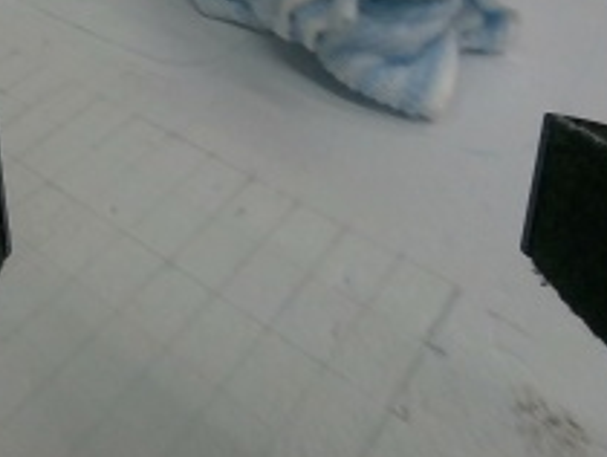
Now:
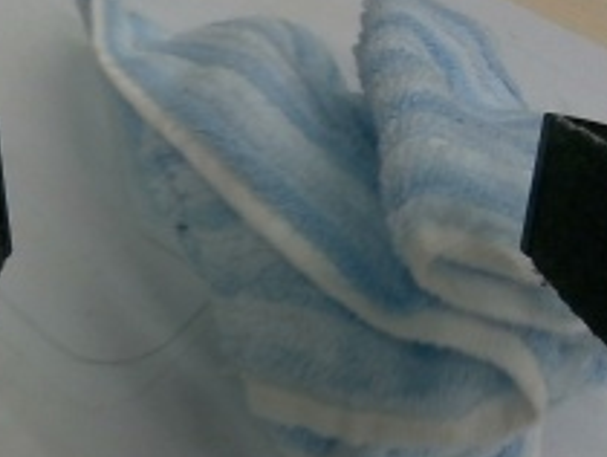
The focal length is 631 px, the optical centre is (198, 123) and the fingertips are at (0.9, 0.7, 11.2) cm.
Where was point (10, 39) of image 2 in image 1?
out of view
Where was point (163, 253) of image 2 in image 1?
[216, 20]
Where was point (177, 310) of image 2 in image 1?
[229, 41]
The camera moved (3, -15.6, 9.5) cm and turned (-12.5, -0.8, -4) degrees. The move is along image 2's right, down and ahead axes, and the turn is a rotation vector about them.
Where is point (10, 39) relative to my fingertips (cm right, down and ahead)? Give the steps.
In image 1: out of view, so can't triangulate
Depth ≈ 25.3 cm
Right of the camera = (x − centre x) × depth / focal length = (10 − 198) × 25.3 / 631 = -7.5 cm
Down from the camera = (y − centre y) × depth / focal length = (39 − 123) × 25.3 / 631 = -3.4 cm
Offset = (right, down, depth) − fingertips = (-7.5, -3.4, 25.3) − (0.9, 0.7, 11.2) = (-8.4, -4.1, 14.1) cm
Between the fingers? no
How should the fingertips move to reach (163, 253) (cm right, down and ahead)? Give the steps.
In image 1: (216, 20)
Lens distortion: small
With the camera's turn undone = (216, 20) rotated by (12.5, 0.8, 4) degrees = (239, -127)
Parallax in y = -127 − 253 = -380 px
Pixels from centre = -127 − 123 = -250 px
Depth = (focal length × move down − pixels from centre × move ahead) / parallax = (631 × (-15.6) − (-250) × 9.5) / (-380) = (-9843.6 − (-2375)) / (-380) = -7468.6 / (-380) = 19.7 cm
Right of the camera = (x − centre x) × depth / focal length = (163 − 198) × 19.7 / 631 = -1.1 cm
Down from the camera = (y − centre y) × depth / focal length = (253 − 123) × 19.7 / 631 = 4.1 cm
Offset = (right, down, depth) − fingertips = (-1.1, 4.1, 19.7) − (0.9, 0.7, 11.2) = (-2.0, 3.4, 8.5) cm
Between the fingers? no
